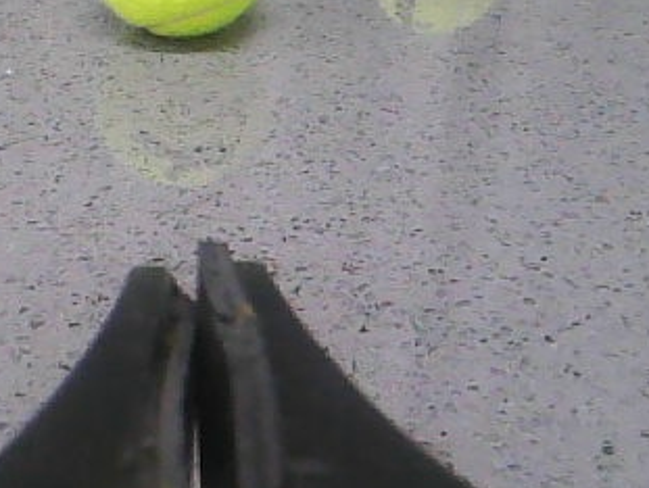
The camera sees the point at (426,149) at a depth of 316mm.
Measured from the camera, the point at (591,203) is 296mm away.
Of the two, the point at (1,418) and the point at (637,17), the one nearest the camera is the point at (1,418).
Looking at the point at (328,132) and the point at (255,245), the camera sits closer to the point at (255,245).
